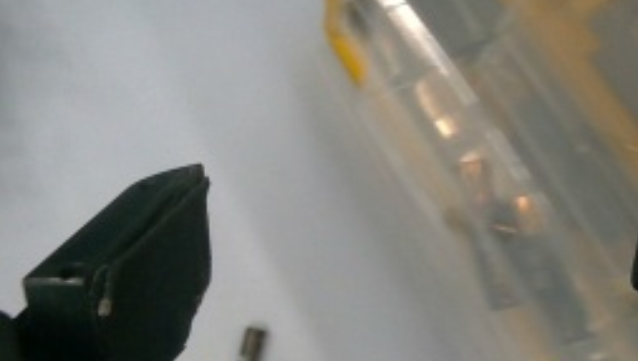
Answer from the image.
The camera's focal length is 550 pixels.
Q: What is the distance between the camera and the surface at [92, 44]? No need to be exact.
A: About 0.44 m
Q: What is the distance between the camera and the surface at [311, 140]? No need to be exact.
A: About 0.43 m
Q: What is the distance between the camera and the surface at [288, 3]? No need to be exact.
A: About 0.46 m
